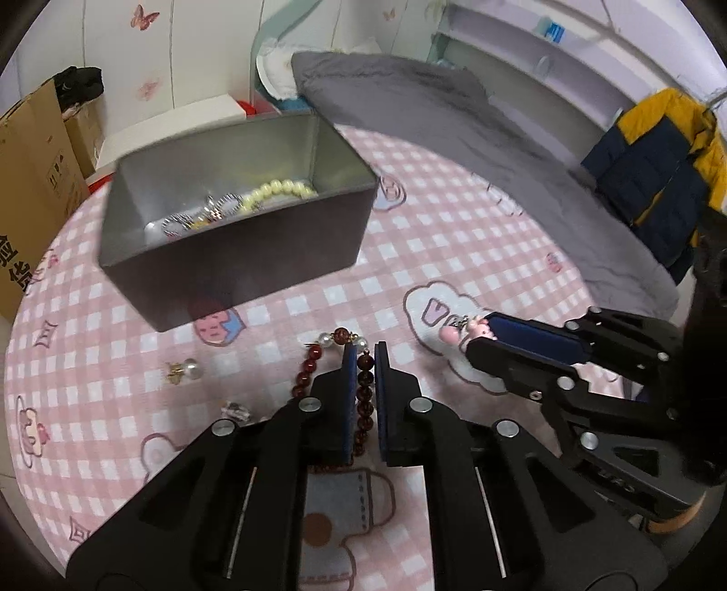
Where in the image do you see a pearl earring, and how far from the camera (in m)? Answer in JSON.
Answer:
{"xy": [184, 368], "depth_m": 0.122}

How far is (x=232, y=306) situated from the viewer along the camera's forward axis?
15.1 centimetres

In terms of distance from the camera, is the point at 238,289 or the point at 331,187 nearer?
the point at 238,289

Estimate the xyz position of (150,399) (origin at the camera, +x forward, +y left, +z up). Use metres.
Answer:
(0.108, 0.116, -0.064)

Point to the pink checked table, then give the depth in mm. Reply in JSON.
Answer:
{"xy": [454, 236], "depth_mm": 224}

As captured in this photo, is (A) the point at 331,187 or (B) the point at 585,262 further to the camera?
(B) the point at 585,262

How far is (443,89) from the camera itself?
1055 mm

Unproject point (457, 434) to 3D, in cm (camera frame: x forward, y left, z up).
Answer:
(6.4, -2.4, -4.1)

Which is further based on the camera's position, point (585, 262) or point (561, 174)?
point (561, 174)

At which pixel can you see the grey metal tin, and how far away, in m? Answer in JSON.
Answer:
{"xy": [236, 255], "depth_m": 0.120}

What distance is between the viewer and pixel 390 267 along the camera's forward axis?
0.628 ft

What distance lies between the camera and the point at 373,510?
0.11m

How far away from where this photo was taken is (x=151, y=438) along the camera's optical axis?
0.317 ft

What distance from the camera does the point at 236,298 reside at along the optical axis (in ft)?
0.48

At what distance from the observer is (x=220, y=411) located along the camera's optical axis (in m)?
0.12

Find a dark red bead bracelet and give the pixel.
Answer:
(306, 374)

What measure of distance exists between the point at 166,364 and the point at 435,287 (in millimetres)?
177

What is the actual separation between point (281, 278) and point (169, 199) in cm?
10.9

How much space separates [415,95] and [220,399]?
1.17m

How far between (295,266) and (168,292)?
71 millimetres

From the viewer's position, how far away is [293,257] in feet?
0.47

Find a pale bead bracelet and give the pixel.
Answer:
(277, 189)
